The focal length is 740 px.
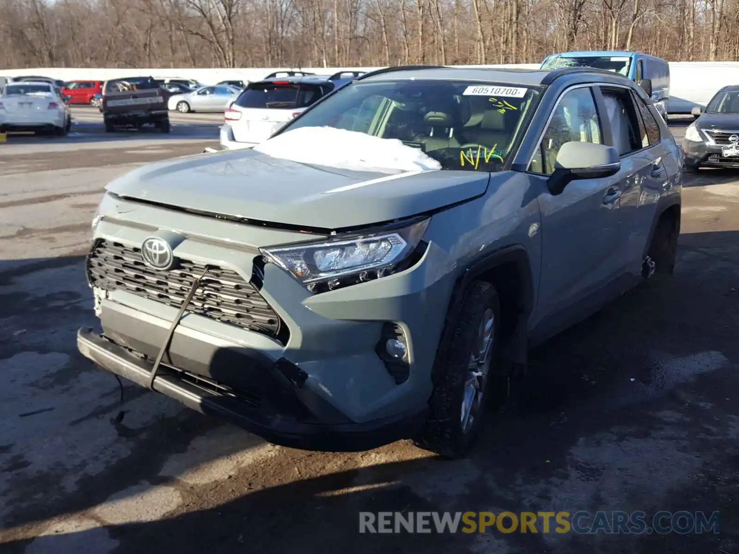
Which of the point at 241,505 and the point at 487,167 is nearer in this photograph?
the point at 241,505

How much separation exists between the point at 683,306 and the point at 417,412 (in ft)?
13.3

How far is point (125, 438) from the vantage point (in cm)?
387

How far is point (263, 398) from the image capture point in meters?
3.04

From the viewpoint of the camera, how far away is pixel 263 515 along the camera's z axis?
327 centimetres

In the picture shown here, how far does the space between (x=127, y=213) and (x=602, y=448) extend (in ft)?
8.83

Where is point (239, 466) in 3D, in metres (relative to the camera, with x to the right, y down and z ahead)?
(-0.64, 0.93, 3.66)

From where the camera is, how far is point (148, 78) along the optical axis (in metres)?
24.4

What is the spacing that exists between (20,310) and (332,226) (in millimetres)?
3852

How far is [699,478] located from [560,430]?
738 mm

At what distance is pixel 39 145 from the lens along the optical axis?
19094 millimetres

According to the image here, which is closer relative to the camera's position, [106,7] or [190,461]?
[190,461]

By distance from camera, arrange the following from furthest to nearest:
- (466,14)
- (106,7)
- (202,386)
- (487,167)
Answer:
1. (106,7)
2. (466,14)
3. (487,167)
4. (202,386)

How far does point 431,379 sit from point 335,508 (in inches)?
29.2

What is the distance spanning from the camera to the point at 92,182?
12469mm

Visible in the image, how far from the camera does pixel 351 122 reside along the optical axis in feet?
15.6

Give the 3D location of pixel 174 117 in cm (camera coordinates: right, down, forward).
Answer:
(-871, -716, 3331)

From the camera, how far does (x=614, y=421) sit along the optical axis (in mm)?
4262

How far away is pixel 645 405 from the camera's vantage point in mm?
4484

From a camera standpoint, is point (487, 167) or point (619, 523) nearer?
point (619, 523)

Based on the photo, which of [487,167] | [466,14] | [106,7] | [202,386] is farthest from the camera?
[106,7]

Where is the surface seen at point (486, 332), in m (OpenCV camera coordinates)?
(0.58, 0.28, 3.72)

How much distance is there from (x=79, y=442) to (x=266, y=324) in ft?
4.96
